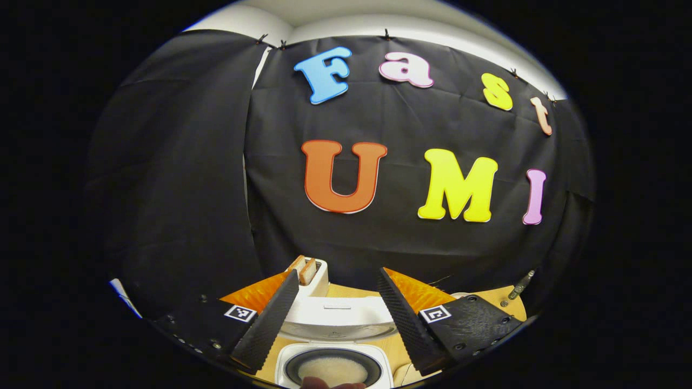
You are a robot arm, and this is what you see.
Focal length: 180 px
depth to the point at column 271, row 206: 66 centimetres
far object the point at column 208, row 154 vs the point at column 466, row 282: The point at column 466, row 282
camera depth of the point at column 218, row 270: 50 centimetres
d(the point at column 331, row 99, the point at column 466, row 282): 110 centimetres
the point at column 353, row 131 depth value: 58 centimetres
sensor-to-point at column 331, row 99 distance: 55 centimetres
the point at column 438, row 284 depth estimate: 61 centimetres
